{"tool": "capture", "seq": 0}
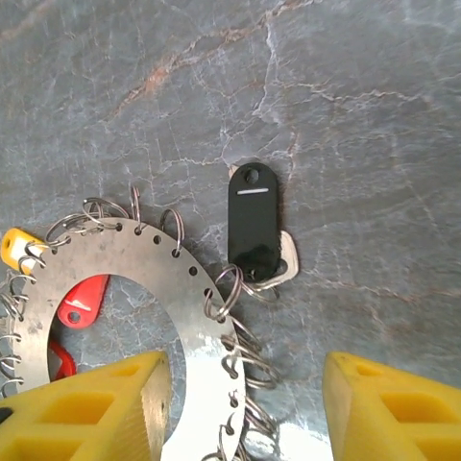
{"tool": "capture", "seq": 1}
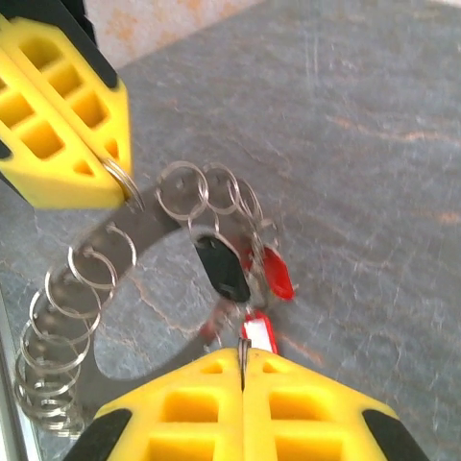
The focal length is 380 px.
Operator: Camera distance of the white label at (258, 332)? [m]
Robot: It's about 0.267 metres away.
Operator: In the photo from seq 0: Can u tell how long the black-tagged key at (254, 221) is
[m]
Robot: 0.048 metres.
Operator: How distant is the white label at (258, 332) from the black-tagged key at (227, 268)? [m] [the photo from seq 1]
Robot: roughly 0.110 metres
